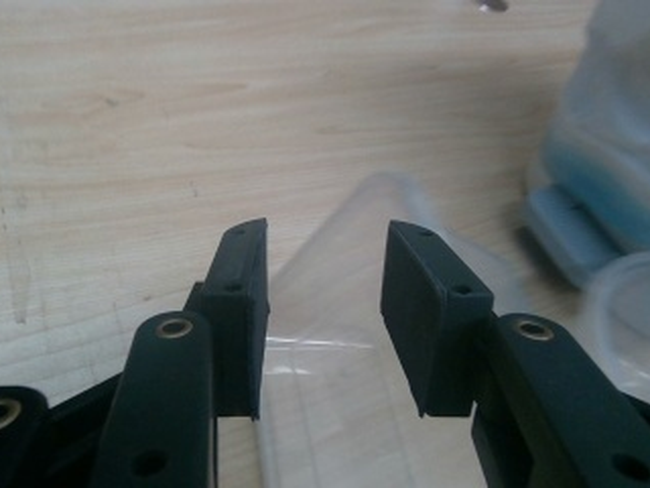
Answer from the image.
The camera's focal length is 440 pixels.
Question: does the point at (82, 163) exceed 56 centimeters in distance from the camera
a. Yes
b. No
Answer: b.

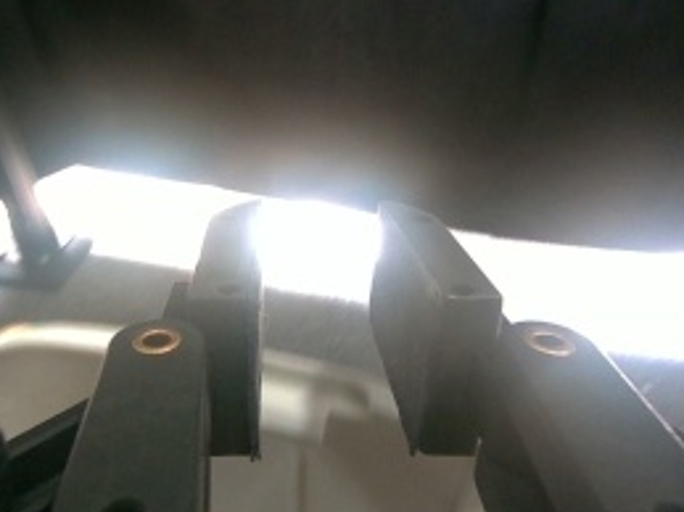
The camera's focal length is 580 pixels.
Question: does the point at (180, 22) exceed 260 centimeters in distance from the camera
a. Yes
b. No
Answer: b.

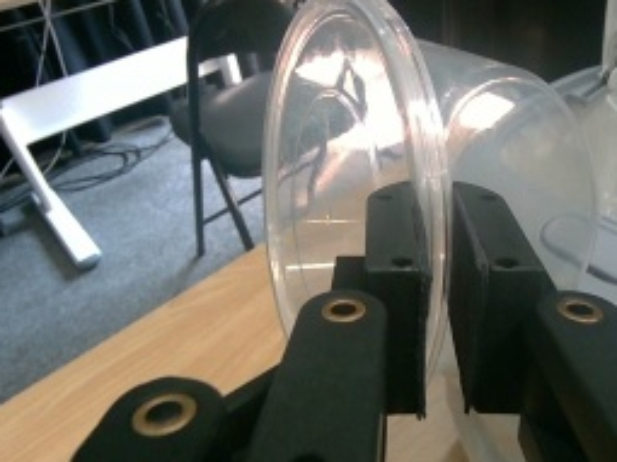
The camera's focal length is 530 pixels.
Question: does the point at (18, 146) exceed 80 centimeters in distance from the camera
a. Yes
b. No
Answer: a.

